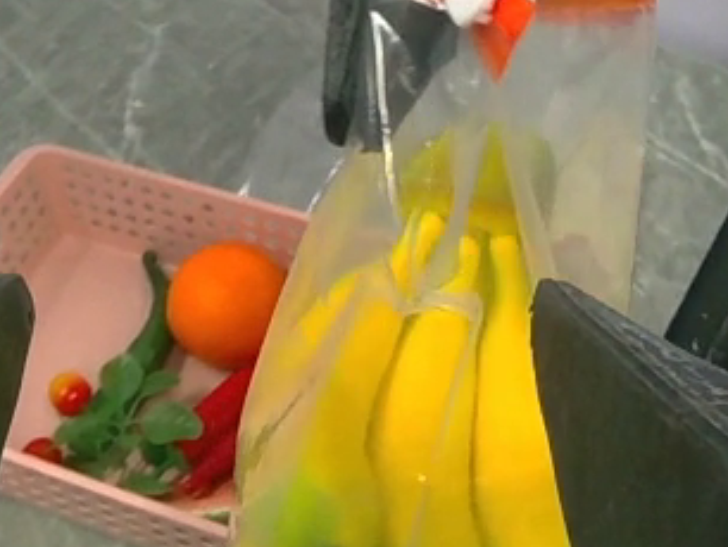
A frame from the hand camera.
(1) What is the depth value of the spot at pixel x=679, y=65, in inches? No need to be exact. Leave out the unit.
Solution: 33
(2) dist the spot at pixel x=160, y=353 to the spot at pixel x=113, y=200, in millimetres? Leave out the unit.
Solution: 110
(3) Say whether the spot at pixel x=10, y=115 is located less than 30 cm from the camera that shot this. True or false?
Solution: false
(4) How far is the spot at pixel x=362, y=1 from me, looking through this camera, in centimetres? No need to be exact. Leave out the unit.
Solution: 16
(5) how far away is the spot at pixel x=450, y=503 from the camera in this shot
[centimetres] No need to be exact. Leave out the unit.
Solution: 18
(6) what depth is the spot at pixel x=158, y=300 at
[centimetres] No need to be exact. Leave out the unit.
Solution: 61
